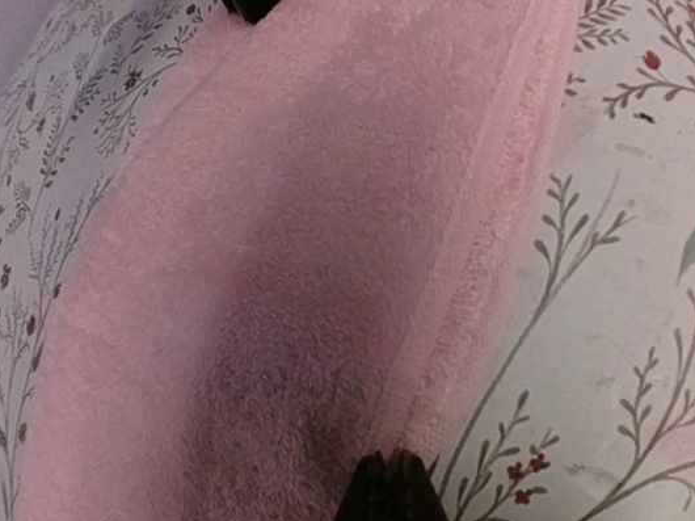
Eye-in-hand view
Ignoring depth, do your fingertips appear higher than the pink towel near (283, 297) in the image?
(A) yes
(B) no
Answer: B
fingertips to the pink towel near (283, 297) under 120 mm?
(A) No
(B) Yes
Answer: B
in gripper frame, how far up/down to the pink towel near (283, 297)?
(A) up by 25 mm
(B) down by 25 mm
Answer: A
